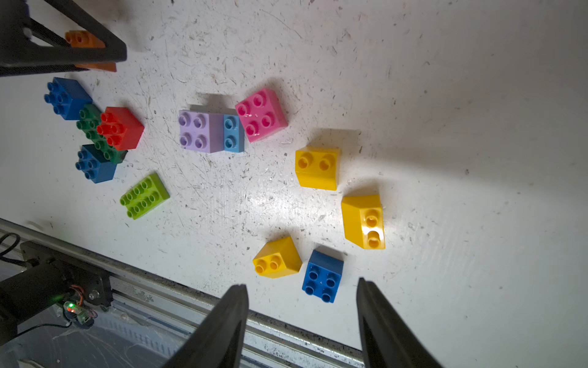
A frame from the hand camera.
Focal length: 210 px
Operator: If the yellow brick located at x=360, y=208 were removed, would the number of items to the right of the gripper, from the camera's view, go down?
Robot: yes
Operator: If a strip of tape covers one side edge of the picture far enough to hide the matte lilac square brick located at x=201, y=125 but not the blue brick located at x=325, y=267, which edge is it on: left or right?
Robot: left
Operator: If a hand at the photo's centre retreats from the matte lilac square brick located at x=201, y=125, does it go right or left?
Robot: right
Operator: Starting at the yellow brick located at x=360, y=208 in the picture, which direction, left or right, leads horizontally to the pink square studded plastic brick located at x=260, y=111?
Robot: left
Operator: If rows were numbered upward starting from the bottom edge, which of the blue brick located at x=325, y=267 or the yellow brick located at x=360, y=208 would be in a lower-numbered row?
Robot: the blue brick
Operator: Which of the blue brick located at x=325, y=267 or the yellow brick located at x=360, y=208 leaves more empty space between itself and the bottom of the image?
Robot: the yellow brick
